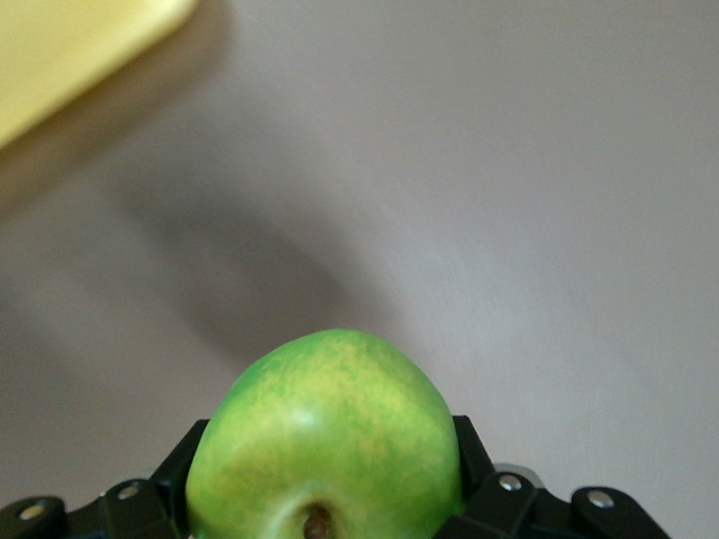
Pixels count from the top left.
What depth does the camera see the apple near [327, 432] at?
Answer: 10.3cm.
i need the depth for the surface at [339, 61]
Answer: 24.2cm.
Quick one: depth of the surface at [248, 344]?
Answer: 25.2cm.
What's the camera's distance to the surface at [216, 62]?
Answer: 24.2cm.
